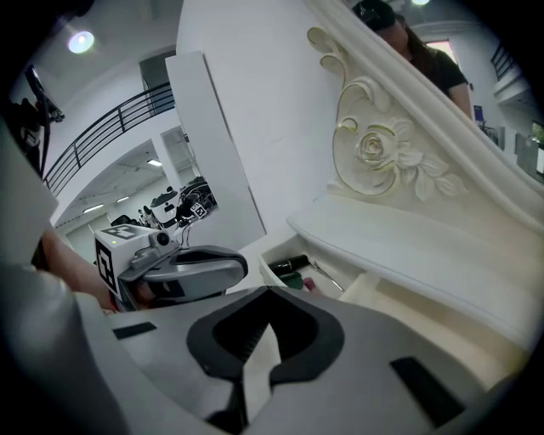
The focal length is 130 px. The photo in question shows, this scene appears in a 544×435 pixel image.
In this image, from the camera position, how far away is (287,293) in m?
0.091

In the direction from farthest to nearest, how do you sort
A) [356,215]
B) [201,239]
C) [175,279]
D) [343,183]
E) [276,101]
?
1. [201,239]
2. [276,101]
3. [343,183]
4. [356,215]
5. [175,279]

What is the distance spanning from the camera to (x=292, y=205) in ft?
1.660

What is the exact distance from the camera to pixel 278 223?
0.736 metres

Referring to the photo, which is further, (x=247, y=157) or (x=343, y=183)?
(x=247, y=157)

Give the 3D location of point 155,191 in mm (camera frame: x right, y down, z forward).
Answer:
(-3431, -882, 2980)

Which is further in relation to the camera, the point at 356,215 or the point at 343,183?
the point at 343,183

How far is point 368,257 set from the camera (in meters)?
0.117

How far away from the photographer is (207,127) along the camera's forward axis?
0.643 meters

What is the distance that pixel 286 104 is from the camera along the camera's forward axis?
0.280 meters

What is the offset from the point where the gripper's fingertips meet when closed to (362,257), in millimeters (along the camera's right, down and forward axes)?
(105, -14, 14)

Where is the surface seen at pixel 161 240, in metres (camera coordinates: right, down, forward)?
(-0.145, 0.024, 0.136)

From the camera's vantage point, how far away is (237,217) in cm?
90.7

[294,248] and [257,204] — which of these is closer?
[294,248]

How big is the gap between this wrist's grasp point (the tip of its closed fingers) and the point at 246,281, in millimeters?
179

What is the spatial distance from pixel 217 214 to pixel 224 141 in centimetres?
48.4

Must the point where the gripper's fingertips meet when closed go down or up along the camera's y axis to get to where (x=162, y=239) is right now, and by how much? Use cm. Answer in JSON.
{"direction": "up", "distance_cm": 3.0}

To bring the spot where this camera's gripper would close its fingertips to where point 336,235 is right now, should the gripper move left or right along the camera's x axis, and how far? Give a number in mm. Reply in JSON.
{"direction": "right", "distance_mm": 93}

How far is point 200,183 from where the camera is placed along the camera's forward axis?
890 mm

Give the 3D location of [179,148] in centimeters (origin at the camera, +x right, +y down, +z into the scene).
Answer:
(-240.8, -190.6, 265.5)

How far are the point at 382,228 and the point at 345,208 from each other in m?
0.079

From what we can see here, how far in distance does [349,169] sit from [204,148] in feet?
2.679

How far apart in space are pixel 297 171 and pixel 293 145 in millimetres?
79

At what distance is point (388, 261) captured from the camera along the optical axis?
0.103 m

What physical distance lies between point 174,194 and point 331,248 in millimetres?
2336

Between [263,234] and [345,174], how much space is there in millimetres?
878

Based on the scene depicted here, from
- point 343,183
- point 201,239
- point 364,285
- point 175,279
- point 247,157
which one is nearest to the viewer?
point 175,279
